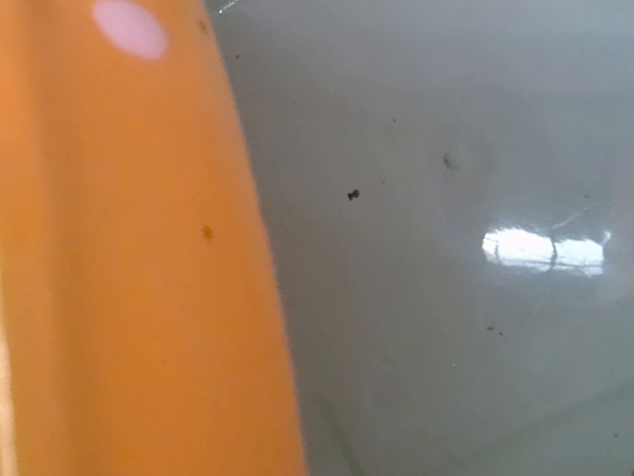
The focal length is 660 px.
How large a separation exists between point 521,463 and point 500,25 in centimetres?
11.7

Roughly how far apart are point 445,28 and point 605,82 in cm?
4.4

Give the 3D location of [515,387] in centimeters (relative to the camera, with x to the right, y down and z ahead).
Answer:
(5.4, 3.9, 20.4)

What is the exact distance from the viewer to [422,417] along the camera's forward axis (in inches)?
8.16

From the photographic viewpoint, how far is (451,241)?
199 mm

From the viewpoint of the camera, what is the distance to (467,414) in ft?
0.676

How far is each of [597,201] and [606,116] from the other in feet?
0.071

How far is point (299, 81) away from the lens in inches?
7.80

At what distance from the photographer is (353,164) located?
0.199 m

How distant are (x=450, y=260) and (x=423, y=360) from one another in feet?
0.095

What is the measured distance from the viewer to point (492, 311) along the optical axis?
201 mm

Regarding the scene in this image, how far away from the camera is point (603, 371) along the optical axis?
0.201m

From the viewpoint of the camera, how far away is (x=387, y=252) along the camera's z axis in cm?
20.2

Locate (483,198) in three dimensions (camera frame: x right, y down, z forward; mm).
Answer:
(45, -12, 197)

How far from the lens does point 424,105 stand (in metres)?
0.195

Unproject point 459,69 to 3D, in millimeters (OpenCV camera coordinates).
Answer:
(39, -46, 193)
